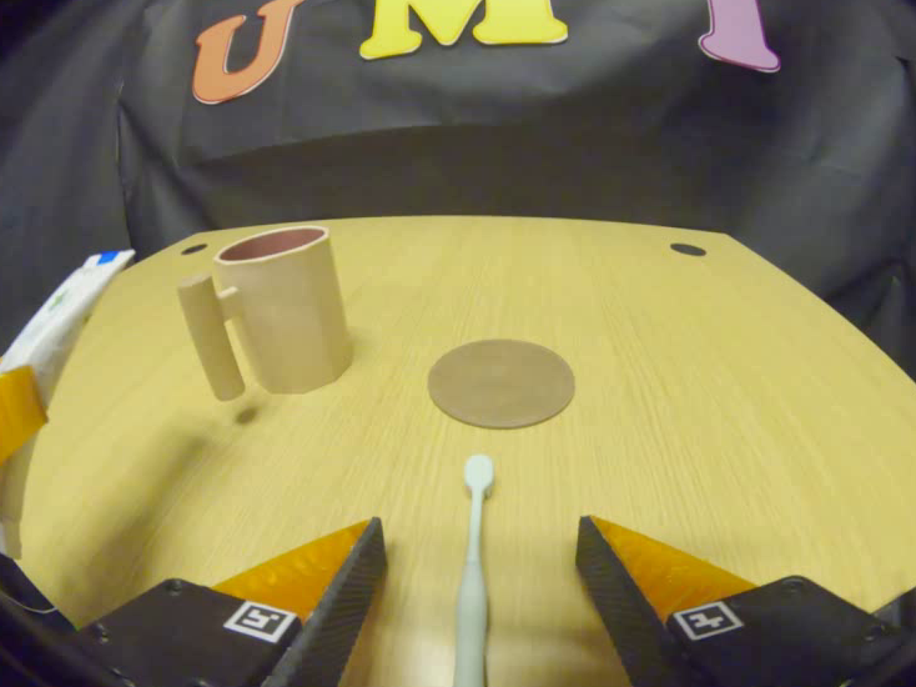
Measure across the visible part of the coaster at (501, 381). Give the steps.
Actual size ≈ 9.2 cm
Edges: (427, 384), (574, 384)
Size in the image = 574 - 427 = 147 px
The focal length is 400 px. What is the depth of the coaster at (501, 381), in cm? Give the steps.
Distance from the camera = focal length × actual size / size in the image = 400 × 9.2 / 147 = 25.0 cm
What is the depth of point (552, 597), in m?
0.123
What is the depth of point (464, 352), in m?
0.275
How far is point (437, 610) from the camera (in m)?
0.118
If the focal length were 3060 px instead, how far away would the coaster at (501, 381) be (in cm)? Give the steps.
Distance from the camera = focal length × actual size / size in the image = 3060 × 9.2 / 147 = 191.5 cm
